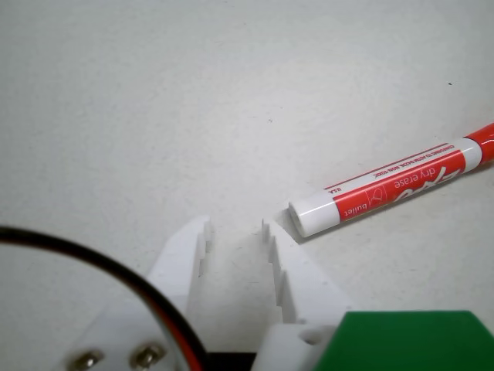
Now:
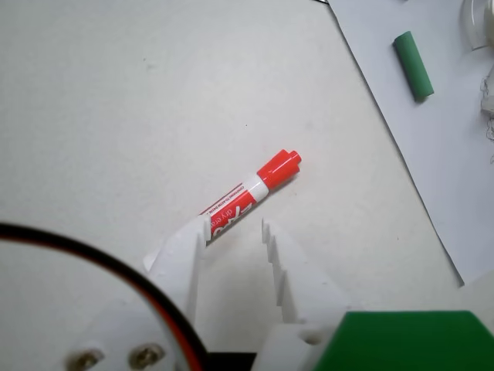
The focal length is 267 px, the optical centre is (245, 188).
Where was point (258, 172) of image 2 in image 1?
[469, 136]
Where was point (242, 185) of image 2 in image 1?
[450, 144]
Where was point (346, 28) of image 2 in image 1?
out of view
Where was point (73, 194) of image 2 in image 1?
[217, 104]
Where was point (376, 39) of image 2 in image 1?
out of view
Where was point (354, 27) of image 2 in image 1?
out of view
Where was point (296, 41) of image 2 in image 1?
out of view
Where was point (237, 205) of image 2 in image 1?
[443, 165]
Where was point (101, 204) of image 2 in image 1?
[247, 125]
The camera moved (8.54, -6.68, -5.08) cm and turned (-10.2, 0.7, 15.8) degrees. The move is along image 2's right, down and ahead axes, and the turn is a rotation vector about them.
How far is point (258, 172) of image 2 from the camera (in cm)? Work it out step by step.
In image 1: (469, 136)
Lens distortion: small
With the camera's turn undone = (469, 136) rotated by (10.2, -0.7, -15.8) degrees = (449, 22)
Parallax in x = 449 - 258 = 191 px
Pixels from centre = 449 - 245 = 204 px
Depth = (focal length · move right - pixels from centre · move ahead) / parallax = (267 · 8.54 - 204 · (-5.08)) / 191 = (2280.18 - (-1036.32)) / 191 = 3316.5 / 191 = 17.4 cm
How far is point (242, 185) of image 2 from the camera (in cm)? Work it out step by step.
In image 1: (450, 144)
Lens distortion: small
With the camera's turn undone = (450, 144) rotated by (10.2, -0.7, -15.8) degrees = (431, 36)
Parallax in x = 431 - 242 = 189 px
Pixels from centre = 431 - 245 = 186 px
Depth = (focal length · move right - pixels from centre · move ahead) / parallax = (267 · 8.54 - 186 · (-5.08)) / 189 = (2280.18 - (-944.88)) / 189 = 3225.06 / 189 = 17.1 cm
